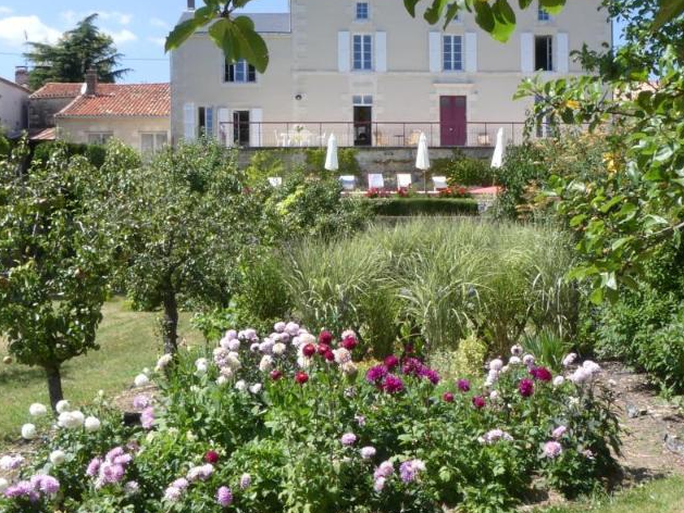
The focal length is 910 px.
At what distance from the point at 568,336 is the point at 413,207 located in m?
15.0

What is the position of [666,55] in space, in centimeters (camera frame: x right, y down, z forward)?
(166, -103, 454)

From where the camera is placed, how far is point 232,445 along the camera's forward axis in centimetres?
526

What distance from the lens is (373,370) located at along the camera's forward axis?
532 cm

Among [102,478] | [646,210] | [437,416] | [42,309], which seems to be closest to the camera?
[646,210]

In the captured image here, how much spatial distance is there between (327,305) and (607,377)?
2.71 m

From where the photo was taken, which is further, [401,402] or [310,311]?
[310,311]

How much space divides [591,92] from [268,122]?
100 ft

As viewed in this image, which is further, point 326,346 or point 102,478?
point 326,346

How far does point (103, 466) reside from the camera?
447 cm

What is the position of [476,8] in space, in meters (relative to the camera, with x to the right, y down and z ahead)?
(0.33, -0.61, 2.20)

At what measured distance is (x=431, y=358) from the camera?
8.22 metres

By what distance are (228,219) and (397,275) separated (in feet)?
5.94

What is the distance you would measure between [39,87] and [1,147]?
38.8 metres

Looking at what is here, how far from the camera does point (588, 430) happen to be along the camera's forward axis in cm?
525

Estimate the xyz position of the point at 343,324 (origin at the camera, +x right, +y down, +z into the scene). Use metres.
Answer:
(0.02, 0.65, 8.65)

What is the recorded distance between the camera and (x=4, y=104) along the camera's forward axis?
42806 mm

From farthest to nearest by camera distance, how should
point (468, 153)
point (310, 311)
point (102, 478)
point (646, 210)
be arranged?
point (468, 153)
point (310, 311)
point (102, 478)
point (646, 210)

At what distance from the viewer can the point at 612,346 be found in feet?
27.6

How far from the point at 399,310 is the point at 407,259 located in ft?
2.89

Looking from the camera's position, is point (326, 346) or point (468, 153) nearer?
point (326, 346)

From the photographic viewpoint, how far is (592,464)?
17.1ft

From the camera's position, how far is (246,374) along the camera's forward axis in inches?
235
